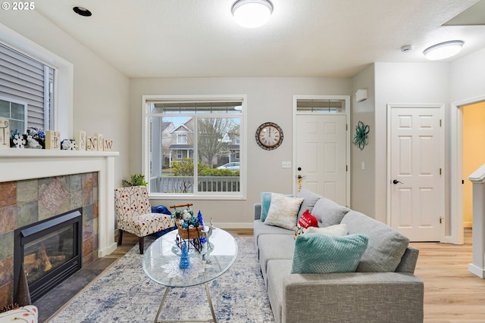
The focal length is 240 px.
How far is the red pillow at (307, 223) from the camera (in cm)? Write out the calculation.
Edge pixels: (294, 234), (318, 222)
Physical size: about 25.6 cm
Size in pixels = sqrt((318 - 294)^2 + (234 - 222)^2) = 27 px
Distance = focal length * physical size / size in pixels = 240 * 25.6 / 27 = 227.6 cm
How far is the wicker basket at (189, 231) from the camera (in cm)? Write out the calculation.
Edge pixels: (177, 232), (202, 233)
Physical size: about 22.4 cm
Size in pixels = sqrt((202 - 177)^2 + (233 - 232)^2) = 25 px
Distance = focal length * physical size / size in pixels = 240 * 22.4 / 25 = 215.0 cm
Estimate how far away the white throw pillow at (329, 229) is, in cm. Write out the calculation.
Edge pixels: (305, 230), (347, 230)
Physical size: about 31.7 cm
Size in pixels = 347 - 305 = 42 px
Distance = focal length * physical size / size in pixels = 240 * 31.7 / 42 = 181.1 cm
